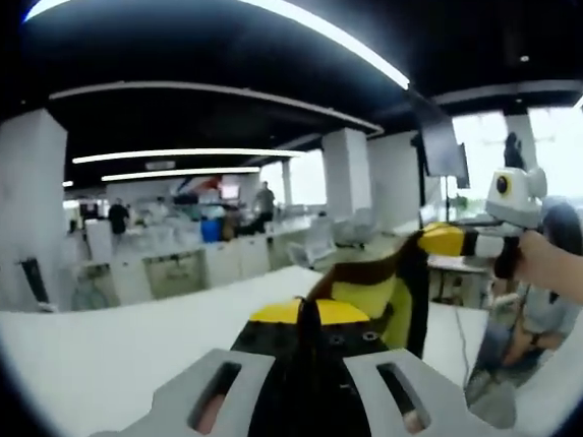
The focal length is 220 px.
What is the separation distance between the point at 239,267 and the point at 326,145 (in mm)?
3413

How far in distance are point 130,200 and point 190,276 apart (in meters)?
4.136

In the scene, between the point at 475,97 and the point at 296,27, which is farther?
the point at 475,97

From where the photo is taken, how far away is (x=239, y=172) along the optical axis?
6787 millimetres

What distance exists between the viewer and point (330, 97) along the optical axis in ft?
10.811

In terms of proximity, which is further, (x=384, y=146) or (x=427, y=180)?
(x=384, y=146)

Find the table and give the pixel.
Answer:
(104, 356)

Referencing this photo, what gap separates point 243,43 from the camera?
1.819 meters

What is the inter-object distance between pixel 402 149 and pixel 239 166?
4759 millimetres

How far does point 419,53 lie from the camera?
1843mm

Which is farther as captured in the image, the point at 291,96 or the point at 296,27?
the point at 291,96

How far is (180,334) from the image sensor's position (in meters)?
0.667

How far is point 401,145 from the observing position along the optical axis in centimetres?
441.9

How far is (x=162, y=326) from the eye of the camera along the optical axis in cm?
70.1

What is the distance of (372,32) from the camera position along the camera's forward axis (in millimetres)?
1624

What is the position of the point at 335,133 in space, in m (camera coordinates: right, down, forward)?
(0.945, -1.862, 4.417)

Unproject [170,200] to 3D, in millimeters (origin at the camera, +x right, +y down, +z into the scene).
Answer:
(-3769, -507, 5944)

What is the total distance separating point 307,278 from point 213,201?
575.5cm
